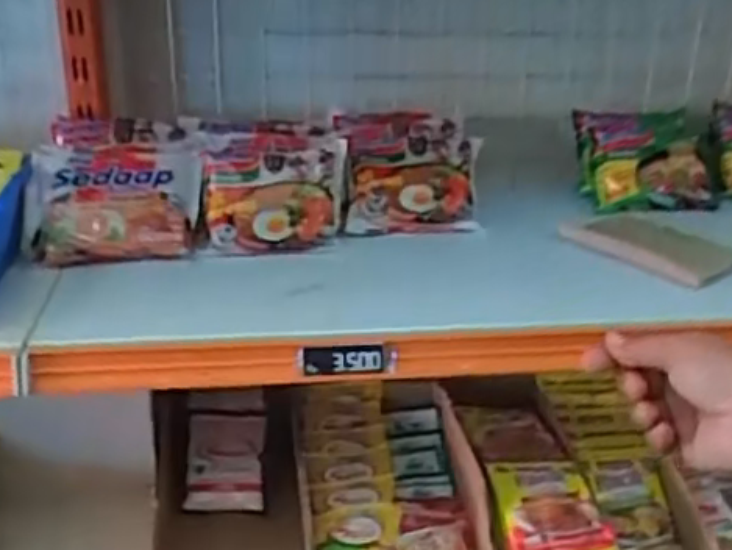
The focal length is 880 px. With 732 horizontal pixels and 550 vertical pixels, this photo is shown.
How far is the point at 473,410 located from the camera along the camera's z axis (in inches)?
45.05

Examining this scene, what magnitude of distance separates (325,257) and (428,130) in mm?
220

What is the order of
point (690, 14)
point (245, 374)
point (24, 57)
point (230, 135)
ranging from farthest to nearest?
1. point (690, 14)
2. point (24, 57)
3. point (230, 135)
4. point (245, 374)

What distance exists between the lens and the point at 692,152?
3.401 ft

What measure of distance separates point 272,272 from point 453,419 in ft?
1.198

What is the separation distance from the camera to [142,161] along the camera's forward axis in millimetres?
850

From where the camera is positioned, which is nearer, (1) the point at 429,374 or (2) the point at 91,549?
(1) the point at 429,374

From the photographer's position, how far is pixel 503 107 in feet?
3.627

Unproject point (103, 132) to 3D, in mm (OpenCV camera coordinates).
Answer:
(-272, -148, 906)

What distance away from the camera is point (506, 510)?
939 millimetres

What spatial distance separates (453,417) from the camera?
1132 mm

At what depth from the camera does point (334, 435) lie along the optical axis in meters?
1.105

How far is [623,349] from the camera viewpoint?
54.0 centimetres

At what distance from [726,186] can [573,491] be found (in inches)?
15.64

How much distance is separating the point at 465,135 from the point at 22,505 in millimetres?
676

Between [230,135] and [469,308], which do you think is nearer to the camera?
[230,135]

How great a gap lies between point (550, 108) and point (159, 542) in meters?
0.702

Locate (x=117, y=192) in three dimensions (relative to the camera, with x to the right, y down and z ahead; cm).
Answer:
(-23.8, -7.9, 84.1)

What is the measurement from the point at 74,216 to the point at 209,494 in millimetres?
407

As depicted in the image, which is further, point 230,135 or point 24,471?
point 24,471

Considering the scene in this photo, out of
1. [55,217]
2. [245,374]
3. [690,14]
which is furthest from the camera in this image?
[690,14]

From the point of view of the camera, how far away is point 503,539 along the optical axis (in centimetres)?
91.4

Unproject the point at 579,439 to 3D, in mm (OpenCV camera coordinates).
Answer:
(264, 204, 1090)
